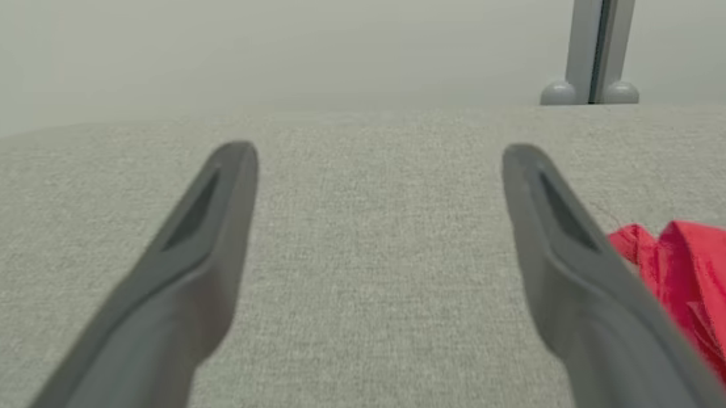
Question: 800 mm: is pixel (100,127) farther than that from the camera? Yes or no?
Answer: no

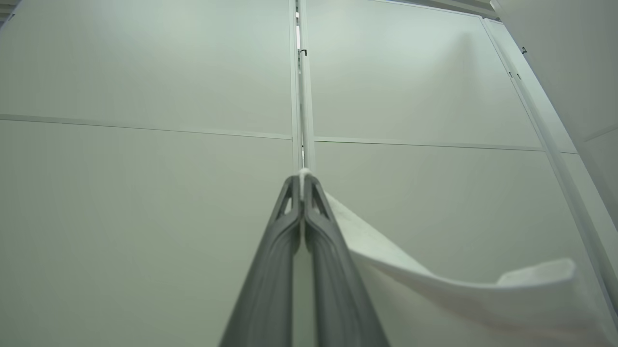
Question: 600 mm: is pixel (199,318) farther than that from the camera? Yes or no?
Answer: no

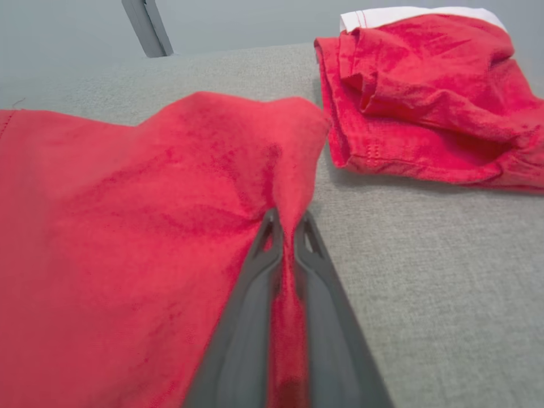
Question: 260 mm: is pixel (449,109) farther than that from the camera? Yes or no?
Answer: no

